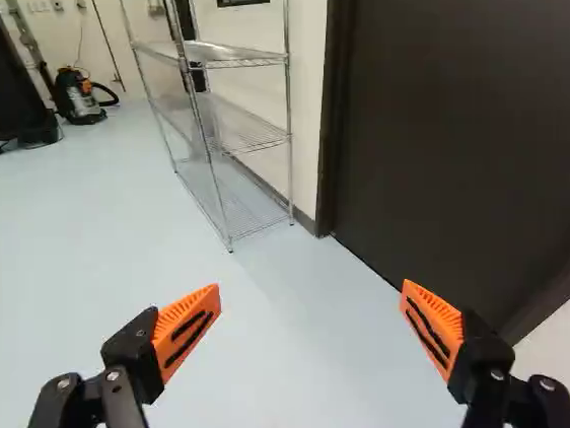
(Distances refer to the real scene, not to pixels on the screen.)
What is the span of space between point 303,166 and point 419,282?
0.786m

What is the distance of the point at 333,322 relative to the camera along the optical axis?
0.965 metres

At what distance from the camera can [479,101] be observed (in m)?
0.591

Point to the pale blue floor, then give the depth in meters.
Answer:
(306,384), 0.786 meters

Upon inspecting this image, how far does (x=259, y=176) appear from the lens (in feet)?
5.966

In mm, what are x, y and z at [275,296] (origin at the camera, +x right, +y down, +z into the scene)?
(-43, 380, 1085)

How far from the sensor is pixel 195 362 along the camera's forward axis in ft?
2.880

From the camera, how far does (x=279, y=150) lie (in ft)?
4.665

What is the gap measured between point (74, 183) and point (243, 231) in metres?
1.550

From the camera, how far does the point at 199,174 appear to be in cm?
199.2

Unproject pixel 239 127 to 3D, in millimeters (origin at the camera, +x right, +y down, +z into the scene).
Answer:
(-265, -514, 1519)

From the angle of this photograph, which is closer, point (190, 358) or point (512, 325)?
point (512, 325)

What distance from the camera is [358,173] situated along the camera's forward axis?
105.1cm

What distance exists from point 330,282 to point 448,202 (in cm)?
61.9

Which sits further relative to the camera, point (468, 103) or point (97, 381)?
point (468, 103)

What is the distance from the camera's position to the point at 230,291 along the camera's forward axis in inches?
44.22

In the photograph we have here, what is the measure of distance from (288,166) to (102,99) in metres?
3.467

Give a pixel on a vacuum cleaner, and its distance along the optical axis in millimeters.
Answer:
[77,96], 2889 millimeters
